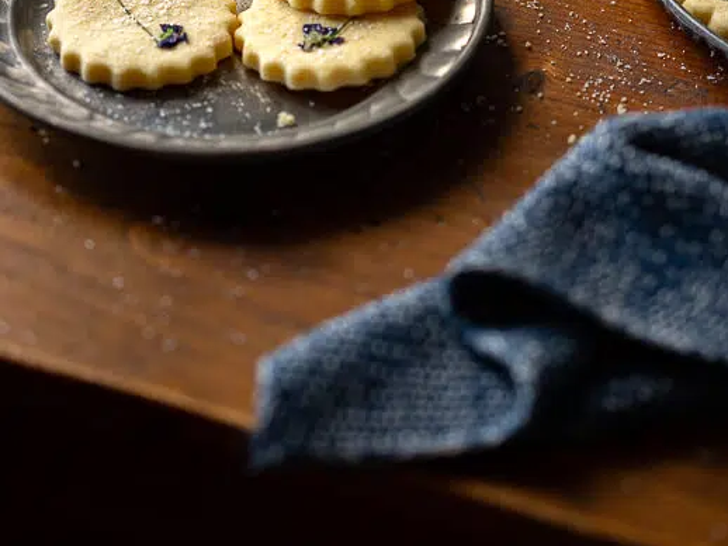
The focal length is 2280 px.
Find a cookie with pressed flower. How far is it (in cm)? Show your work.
Position in the image: (142, 27)
Edges: (48, 30), (238, 23)
Apparent size = sqrt((238 - 48)**2 + (30 - 23)**2) = 190 px
Real size ~ 5.6 cm
Distance = focal length * real size / apparent size = 2280 * 5.6 / 190 = 67.2 cm
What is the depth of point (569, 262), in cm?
60.0
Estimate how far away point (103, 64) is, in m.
0.661
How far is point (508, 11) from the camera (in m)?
0.716
